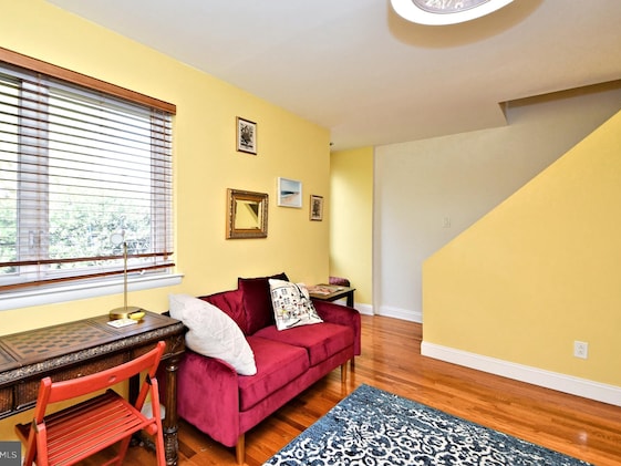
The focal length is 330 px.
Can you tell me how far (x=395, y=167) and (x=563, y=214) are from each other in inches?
91.2

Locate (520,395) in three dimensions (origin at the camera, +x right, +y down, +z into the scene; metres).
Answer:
(1.60, 1.24, 2.61)

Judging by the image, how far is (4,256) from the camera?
5.17 ft

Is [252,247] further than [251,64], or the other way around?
[252,247]

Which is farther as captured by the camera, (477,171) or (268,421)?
(477,171)

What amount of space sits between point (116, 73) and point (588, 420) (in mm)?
3742

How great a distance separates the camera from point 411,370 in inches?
118

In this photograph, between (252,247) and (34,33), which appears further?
(252,247)

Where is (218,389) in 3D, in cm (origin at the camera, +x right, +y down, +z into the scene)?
(-48, 82, 174)

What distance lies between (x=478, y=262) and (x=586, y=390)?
1.18 metres

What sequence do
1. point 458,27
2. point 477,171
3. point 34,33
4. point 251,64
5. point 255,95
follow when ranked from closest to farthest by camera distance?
point 34,33
point 458,27
point 251,64
point 255,95
point 477,171

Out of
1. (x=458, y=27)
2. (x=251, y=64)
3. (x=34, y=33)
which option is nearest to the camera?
(x=34, y=33)

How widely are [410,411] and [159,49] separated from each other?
2933 millimetres

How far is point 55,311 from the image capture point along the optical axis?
172 centimetres

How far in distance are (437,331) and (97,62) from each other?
3.44 m

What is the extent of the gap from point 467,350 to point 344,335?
129cm

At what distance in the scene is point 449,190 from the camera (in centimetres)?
432

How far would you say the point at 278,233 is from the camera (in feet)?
10.5

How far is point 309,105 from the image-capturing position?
10.3ft

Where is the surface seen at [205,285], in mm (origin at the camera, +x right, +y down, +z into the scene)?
(-800, 395, 2514)

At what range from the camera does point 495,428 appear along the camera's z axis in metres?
2.15

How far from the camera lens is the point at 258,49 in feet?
7.13

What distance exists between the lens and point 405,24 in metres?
1.94
